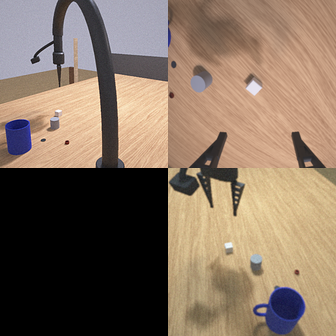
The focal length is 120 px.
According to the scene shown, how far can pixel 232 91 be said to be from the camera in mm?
305

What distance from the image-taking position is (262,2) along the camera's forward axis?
0.228m

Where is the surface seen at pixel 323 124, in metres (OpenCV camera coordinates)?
(0.218, 0.128, 0.313)

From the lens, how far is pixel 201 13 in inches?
9.72

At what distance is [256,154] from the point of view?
37.7cm

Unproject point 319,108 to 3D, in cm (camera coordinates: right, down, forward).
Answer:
(18.7, 6.8, 29.6)

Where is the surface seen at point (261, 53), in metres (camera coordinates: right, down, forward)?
(0.020, -0.069, 0.267)

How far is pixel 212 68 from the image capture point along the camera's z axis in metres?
0.290

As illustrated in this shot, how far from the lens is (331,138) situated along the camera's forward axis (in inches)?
12.99

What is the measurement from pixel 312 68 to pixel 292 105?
0.357ft

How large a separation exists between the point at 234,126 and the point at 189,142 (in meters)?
0.230

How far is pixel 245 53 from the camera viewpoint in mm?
270

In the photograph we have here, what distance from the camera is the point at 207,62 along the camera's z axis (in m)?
0.286

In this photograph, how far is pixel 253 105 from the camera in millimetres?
312
